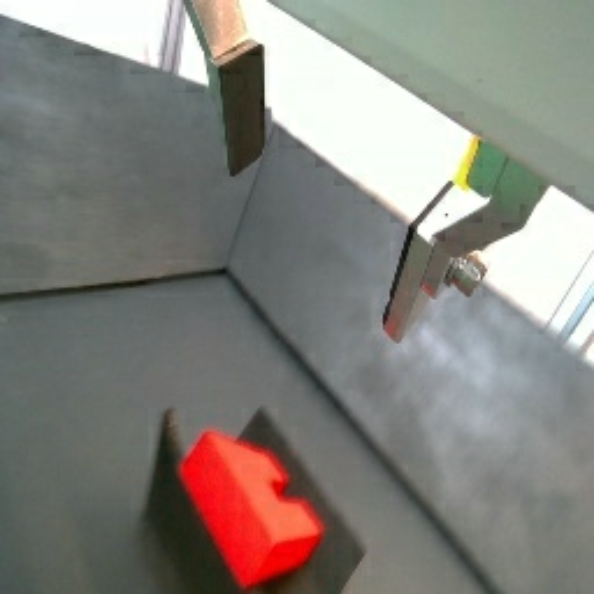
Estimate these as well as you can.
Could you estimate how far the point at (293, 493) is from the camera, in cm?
28.5 cm.
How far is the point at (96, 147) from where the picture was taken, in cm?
40.0 cm.
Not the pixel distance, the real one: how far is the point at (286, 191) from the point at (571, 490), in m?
0.424 m.
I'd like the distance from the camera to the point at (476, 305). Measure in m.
0.420 m.
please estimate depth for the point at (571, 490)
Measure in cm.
33.5 cm.
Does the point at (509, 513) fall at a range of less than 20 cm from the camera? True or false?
False.
